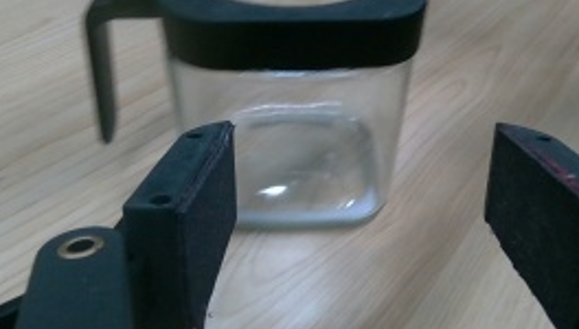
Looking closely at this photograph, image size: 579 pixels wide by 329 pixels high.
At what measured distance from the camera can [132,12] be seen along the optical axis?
0.139 metres

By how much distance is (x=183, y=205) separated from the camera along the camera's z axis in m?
0.072

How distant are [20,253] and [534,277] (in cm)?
15.8

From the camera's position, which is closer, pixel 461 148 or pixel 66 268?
pixel 66 268

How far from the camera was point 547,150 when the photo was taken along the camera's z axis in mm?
84

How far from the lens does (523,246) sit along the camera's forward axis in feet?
0.282

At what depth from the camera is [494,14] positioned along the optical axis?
30.3 centimetres

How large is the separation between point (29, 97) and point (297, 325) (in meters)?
0.173

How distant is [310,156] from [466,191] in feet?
0.208

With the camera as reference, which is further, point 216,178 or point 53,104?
point 53,104

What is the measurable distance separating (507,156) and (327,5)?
6.1 cm

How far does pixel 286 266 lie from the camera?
162mm

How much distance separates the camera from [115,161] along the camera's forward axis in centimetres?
20.0

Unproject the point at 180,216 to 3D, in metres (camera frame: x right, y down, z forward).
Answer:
(-0.016, 0.007, 0.070)

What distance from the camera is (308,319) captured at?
148mm

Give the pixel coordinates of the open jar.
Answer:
(290,84)

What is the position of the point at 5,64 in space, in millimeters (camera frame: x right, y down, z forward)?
(-149, -53, 254)

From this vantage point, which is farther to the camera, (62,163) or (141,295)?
(62,163)
